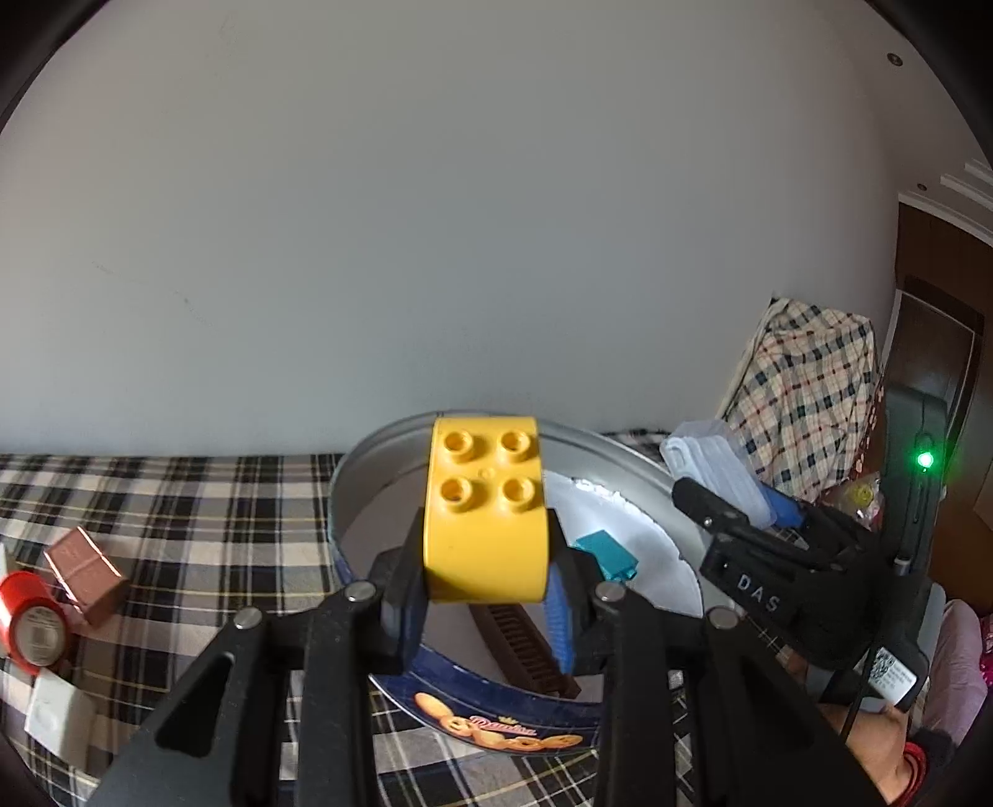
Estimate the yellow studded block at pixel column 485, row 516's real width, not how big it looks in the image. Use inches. About 1.3 inches across.
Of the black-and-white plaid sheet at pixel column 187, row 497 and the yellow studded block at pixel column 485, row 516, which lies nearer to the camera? Should be the yellow studded block.
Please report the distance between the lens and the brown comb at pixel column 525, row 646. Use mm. Maybe 183 millimetres.
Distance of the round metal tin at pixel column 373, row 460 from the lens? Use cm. The camera is 27.7 centimetres from the round metal tin at pixel column 373, row 460.
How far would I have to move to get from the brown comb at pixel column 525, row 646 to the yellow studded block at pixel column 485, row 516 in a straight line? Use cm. About 13.3 centimetres apart.
